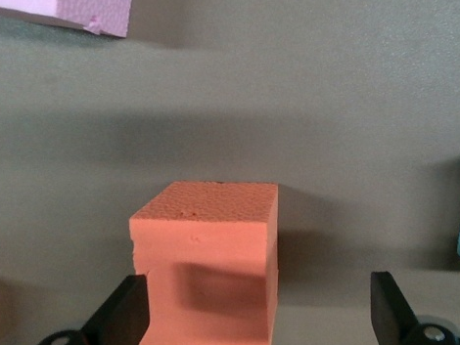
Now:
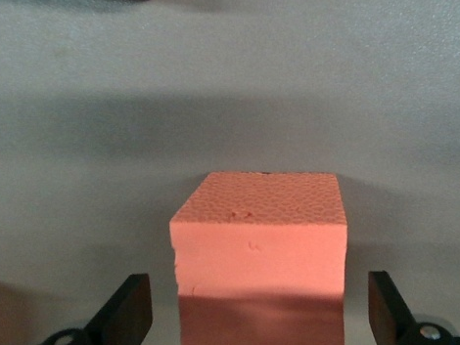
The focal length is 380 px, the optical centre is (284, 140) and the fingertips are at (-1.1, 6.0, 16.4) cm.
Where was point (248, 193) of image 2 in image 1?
[199, 197]
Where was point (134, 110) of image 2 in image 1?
[111, 128]
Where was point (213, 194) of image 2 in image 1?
[170, 199]
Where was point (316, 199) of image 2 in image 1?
[252, 203]
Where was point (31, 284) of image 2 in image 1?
[20, 277]
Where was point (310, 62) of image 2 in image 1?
[257, 90]
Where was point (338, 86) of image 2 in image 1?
[279, 111]
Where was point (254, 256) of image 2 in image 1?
[195, 247]
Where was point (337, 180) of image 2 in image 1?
[277, 189]
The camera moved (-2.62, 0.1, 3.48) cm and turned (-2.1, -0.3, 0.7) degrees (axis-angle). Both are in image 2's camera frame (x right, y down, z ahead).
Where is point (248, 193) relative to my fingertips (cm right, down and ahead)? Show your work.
In image 1: (199, 197)
Lens distortion: small
With the camera's turn undone = (199, 197) rotated by (2.1, 0.3, -0.7) degrees = (202, 184)
Parallax in x = 202 - 248 = -46 px
Pixels from centre = 202 - 284 = -82 px
Depth = (focal length * move right - pixels from centre * move ahead) / parallax = (380 * (-2.62) - (-82) * 3.48) / (-46) = (-995.6 - (-285.36)) / (-46) = -710.24 / (-46) = 15.4 cm
Right of the camera = (x - centre x) * depth / focal length = (248 - 284) * 15.4 / 380 = -1.5 cm
Down from the camera = (y - centre y) * depth / focal length = (193 - 140) * 15.4 / 380 = 2.1 cm
Offset = (right, down, depth) - fingertips = (-1.5, 2.1, 15.4) - (-1.1, 6.0, 16.4) = (-0.4, -3.9, -1.0) cm
Would closing now pinch that exact spot? no
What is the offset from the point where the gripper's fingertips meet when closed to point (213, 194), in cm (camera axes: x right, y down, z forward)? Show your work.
In image 1: (170, 199)
Lens distortion: small
With the camera's turn undone = (170, 199) rotated by (2.1, 0.3, -0.7) degrees = (173, 186)
Parallax in x = 173 - 213 = -40 px
Pixels from centre = 173 - 284 = -111 px
Depth = (focal length * move right - pixels from centre * move ahead) / parallax = (380 * (-2.62) - (-111) * 3.48) / (-40) = (-995.6 - (-386.28)) / (-40) = -609.32 / (-40) = 15.2 cm
Right of the camera = (x - centre x) * depth / focal length = (213 - 284) * 15.2 / 380 = -2.8 cm
Down from the camera = (y - centre y) * depth / focal length = (194 - 140) * 15.2 / 380 = 2.2 cm
Offset = (right, down, depth) - fingertips = (-2.8, 2.2, 15.2) - (-1.1, 6.0, 16.4) = (-1.7, -3.8, -1.2) cm
Would closing now pinch that exact spot? no
